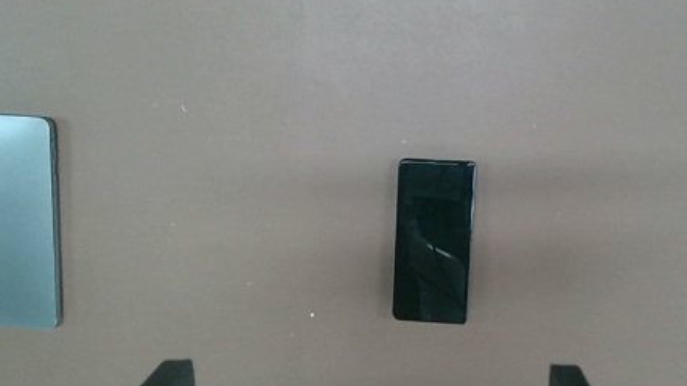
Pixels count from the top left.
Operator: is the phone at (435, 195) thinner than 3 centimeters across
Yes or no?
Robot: No.
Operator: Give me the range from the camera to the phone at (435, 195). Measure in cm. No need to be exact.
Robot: 56 centimeters.
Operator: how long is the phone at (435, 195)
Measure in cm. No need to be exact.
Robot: 15 centimeters.
